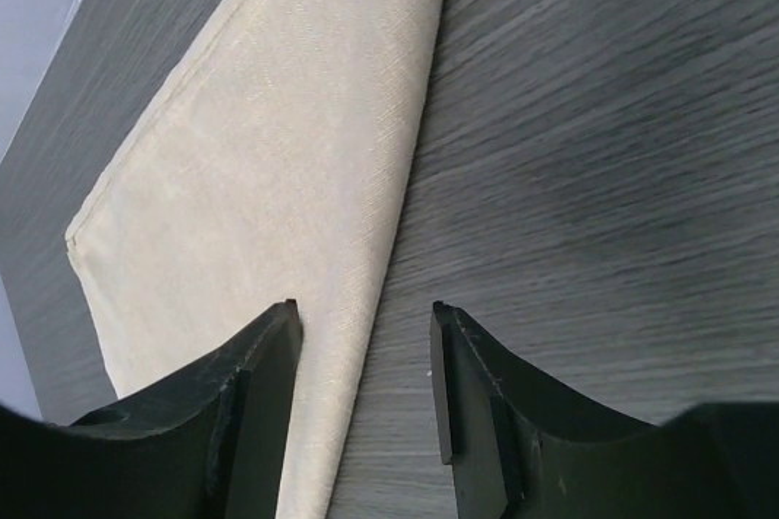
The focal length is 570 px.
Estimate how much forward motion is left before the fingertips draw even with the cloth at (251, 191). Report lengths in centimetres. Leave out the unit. 11.0
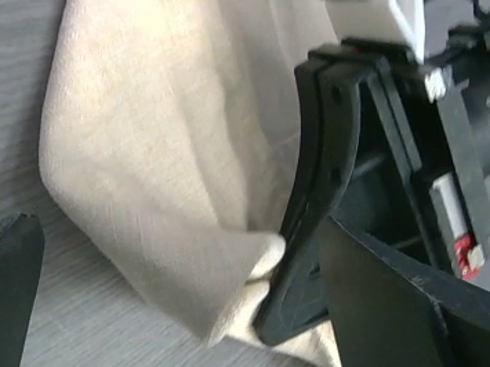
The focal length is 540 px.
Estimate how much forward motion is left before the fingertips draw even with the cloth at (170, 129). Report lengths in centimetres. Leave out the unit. 7.5
